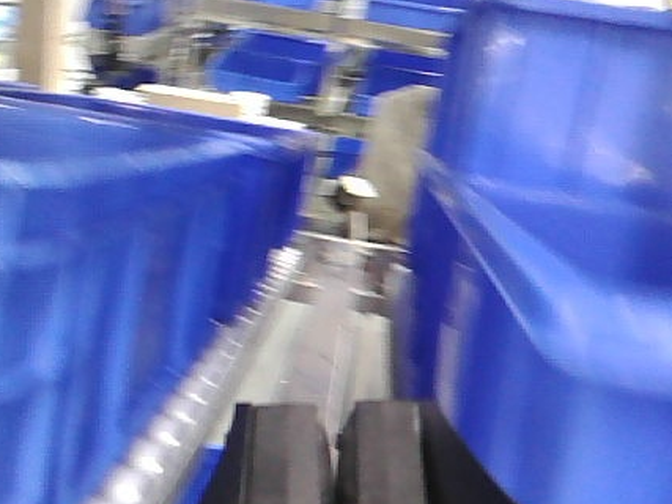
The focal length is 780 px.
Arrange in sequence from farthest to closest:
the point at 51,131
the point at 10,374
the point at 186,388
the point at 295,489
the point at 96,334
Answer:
the point at 51,131
the point at 186,388
the point at 96,334
the point at 10,374
the point at 295,489

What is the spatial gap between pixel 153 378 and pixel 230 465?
363 millimetres

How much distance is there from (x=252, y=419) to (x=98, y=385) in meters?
0.26

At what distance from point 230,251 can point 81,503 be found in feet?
0.90

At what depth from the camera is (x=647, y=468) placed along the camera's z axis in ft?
0.69

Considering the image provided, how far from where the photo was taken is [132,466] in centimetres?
41.0

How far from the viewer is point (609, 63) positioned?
635mm

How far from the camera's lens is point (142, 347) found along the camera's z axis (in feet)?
1.33

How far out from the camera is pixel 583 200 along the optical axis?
2.119 ft

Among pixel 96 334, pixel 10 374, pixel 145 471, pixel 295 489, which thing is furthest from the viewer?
pixel 145 471

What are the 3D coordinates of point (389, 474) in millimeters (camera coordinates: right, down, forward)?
(6, 27, 95)

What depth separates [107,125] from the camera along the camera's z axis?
2.063 feet

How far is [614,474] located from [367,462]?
13.8 cm

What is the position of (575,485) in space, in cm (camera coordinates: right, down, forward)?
(6.4, 6.3, 21.1)

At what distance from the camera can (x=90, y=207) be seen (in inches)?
11.07

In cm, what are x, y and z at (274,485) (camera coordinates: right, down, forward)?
(-0.7, 2.8, 9.2)

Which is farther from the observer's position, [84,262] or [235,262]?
[235,262]

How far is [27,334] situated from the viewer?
10.43 inches

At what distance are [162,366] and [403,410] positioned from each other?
37.8 centimetres

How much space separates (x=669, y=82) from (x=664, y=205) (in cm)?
10.0

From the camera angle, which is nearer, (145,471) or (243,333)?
(145,471)

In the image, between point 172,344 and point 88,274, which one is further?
point 172,344

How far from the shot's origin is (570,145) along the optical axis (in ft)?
2.14
